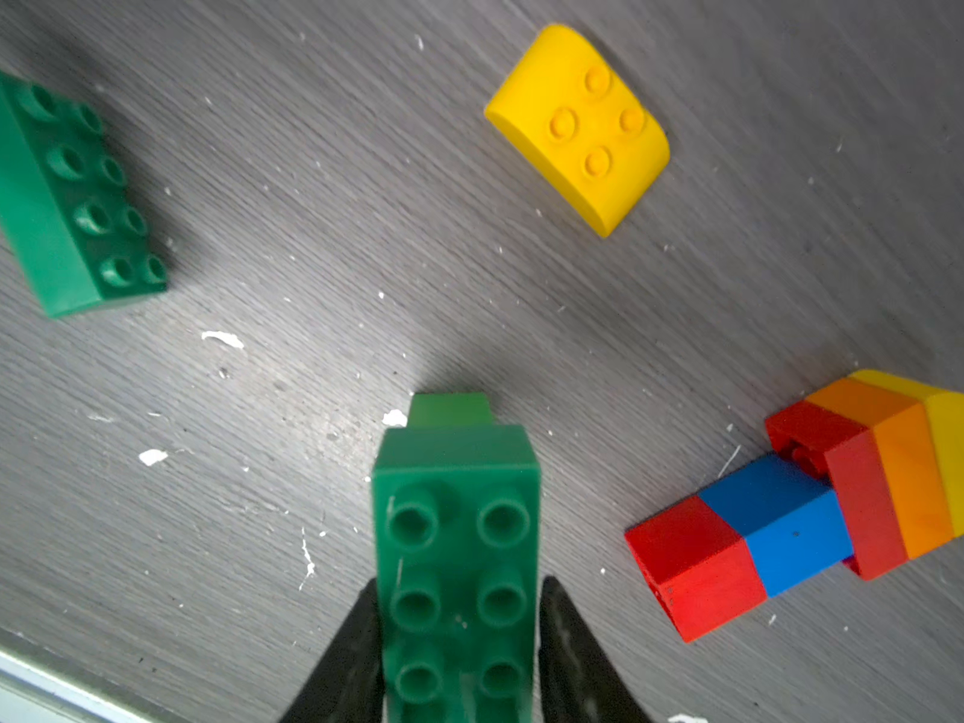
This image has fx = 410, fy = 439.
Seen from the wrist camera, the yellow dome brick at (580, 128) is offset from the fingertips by 3.4 centimeters to the right.
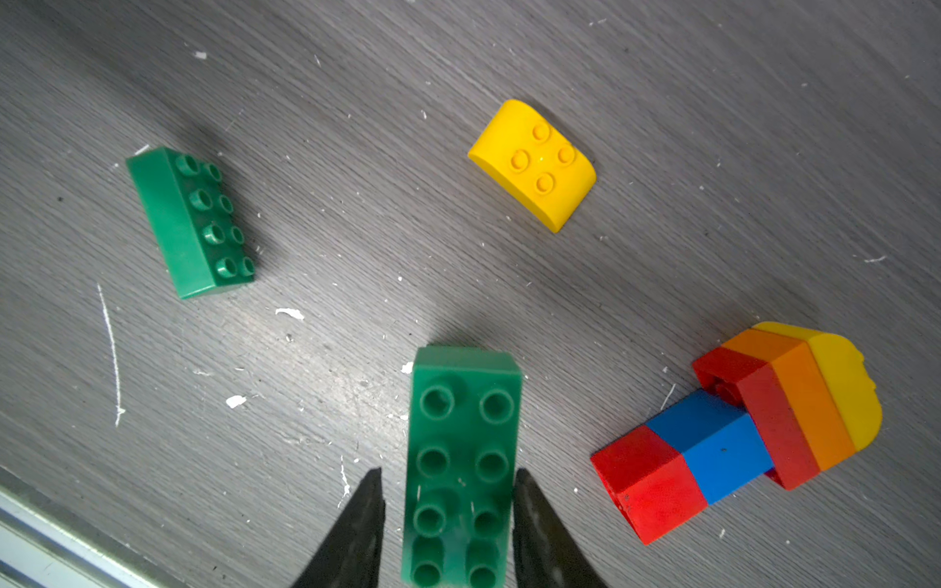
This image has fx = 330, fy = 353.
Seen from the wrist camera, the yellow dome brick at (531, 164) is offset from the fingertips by 3.6 centimeters to the right.
